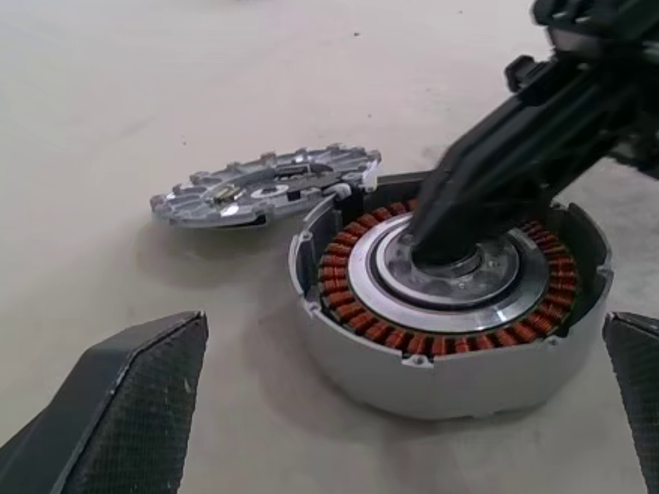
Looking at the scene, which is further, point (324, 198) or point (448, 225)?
point (324, 198)

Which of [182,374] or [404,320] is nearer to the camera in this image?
[182,374]

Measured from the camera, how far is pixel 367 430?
16.3 centimetres

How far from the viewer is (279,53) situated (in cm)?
41.1

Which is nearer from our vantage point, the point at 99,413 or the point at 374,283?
the point at 99,413

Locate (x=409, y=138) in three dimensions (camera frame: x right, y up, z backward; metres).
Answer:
(0.040, 0.054, -0.296)

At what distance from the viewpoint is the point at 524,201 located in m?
0.172

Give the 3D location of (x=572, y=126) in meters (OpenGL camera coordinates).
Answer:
(0.067, 0.033, -0.161)

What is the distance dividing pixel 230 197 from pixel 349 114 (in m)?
0.116

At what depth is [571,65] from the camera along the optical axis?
17.2 centimetres

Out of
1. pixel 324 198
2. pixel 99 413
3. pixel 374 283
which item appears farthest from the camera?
pixel 324 198

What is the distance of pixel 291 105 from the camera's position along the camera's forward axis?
33.8cm

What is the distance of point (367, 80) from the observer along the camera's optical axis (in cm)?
36.0

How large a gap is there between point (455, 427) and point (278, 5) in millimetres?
434

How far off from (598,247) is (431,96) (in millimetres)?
185

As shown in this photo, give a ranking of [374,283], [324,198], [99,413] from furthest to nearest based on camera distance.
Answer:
[324,198] > [374,283] > [99,413]

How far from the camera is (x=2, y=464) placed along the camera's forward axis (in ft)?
0.201

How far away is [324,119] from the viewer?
0.321m

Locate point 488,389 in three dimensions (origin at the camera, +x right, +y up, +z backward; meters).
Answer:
(0.041, -0.037, -0.149)

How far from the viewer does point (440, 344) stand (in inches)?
6.12

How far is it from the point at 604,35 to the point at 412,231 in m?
0.076

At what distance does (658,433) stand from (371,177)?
14.7 centimetres

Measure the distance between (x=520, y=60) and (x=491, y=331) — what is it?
9.9cm
